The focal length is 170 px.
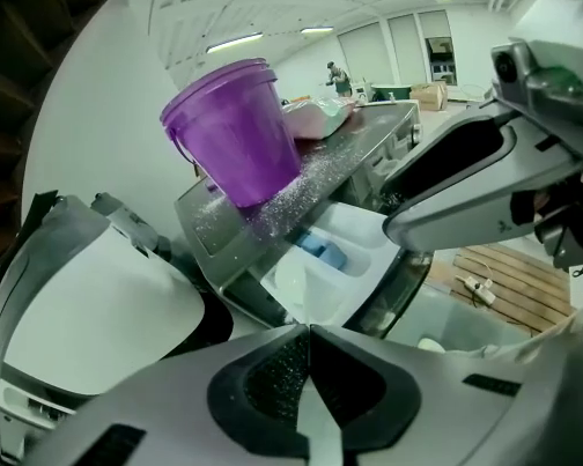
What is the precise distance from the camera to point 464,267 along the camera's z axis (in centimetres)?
74.0

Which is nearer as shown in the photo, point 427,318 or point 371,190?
point 371,190

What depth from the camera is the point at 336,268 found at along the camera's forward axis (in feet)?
0.666

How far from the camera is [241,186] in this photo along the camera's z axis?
0.766ft

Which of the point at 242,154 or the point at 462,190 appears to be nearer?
the point at 462,190

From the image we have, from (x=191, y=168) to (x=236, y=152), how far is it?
1450 millimetres

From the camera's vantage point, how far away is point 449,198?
6.2cm

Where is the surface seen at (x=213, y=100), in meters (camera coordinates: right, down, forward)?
(-0.082, -0.136, 0.149)

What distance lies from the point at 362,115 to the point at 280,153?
1.048 ft

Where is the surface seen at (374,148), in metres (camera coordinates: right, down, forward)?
(0.123, -0.129, 0.234)

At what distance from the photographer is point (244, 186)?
0.233 meters

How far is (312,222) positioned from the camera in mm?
250

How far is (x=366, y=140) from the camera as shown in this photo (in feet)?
0.864

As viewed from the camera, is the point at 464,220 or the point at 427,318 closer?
the point at 464,220

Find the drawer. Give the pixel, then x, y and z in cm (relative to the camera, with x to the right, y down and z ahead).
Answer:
(326, 259), at (4.4, 3.3, 21.3)

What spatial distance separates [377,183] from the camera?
0.262m

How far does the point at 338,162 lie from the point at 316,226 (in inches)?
3.92

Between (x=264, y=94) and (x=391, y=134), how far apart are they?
0.722ft
